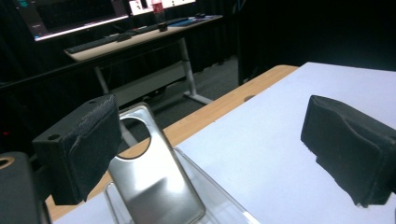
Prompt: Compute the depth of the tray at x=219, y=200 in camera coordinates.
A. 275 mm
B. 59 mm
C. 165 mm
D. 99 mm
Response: A

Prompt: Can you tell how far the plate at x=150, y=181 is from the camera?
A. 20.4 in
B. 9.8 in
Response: B

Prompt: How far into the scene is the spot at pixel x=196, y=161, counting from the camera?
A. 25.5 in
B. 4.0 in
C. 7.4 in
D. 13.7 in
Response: D

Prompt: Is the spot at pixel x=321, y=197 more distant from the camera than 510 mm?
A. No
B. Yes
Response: A

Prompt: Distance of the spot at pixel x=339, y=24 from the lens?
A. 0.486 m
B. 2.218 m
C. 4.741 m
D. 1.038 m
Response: D

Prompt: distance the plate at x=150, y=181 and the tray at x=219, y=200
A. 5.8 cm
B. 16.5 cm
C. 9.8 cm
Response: C

